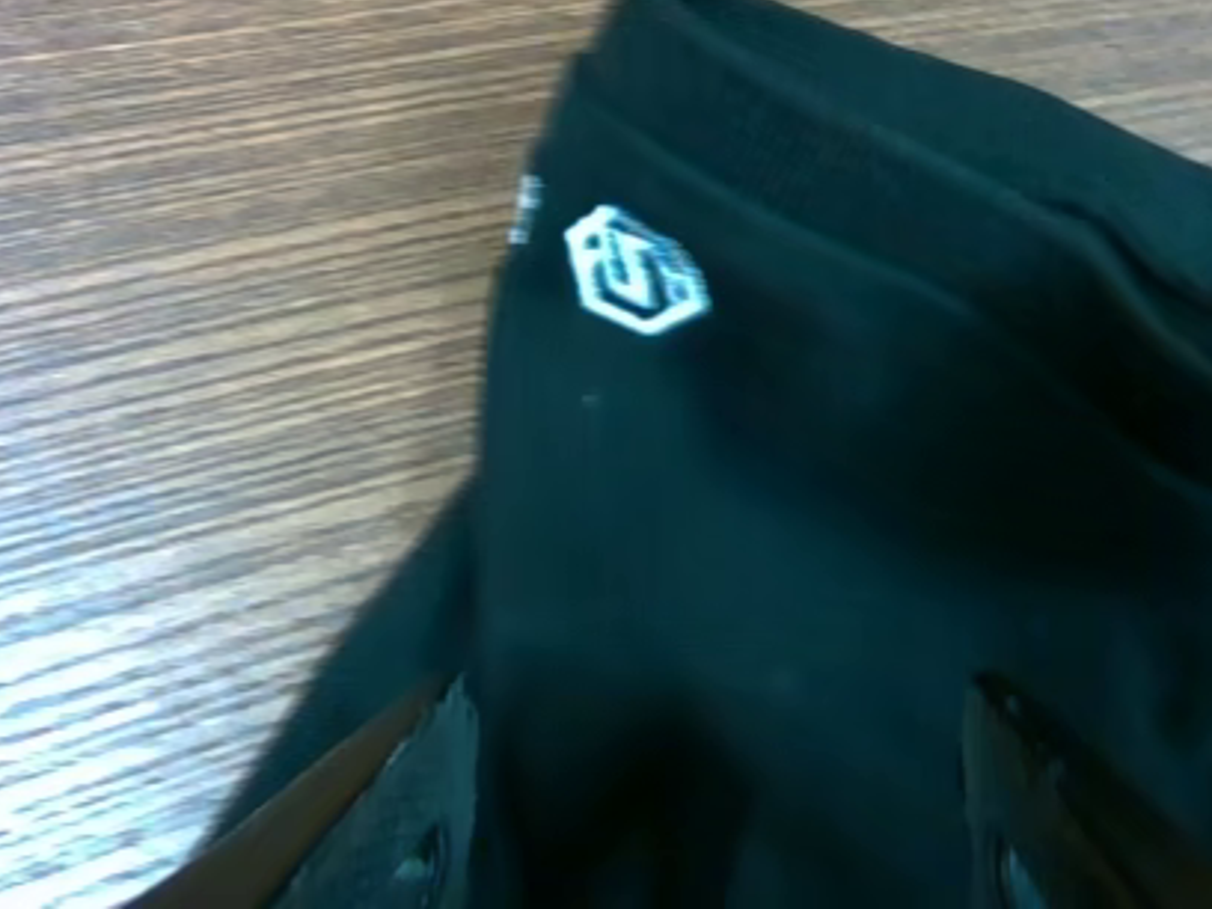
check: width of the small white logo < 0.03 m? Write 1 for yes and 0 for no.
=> 1
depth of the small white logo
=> 0.139 m
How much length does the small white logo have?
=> 0.022 m
